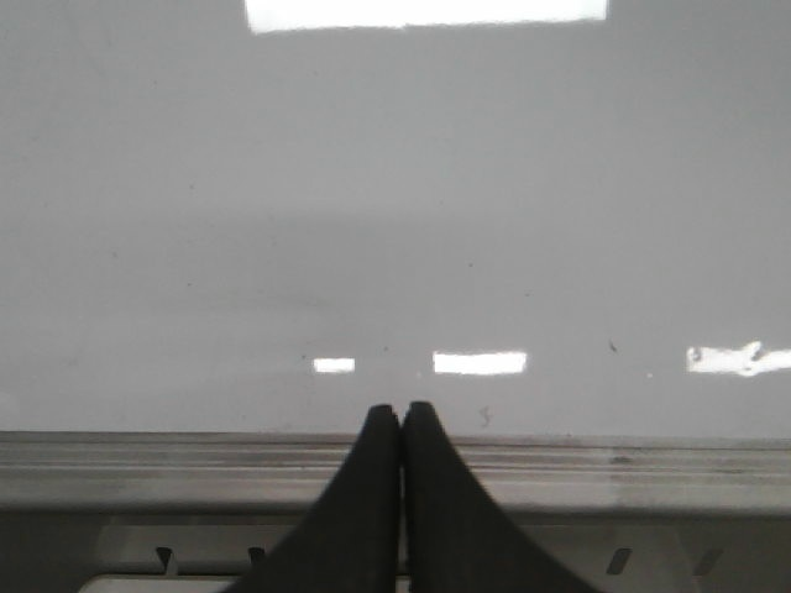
3cm forward along the gripper axis — would that still leave it short of the board at x=396, y=222? Write 1 for yes and 0 for no.
Answer:
1
You're looking through the wrist camera. How would you move to aim straight at the board at x=396, y=222 (cm)? Use signs: + is right and up.
Answer:
-0.1, 2.6
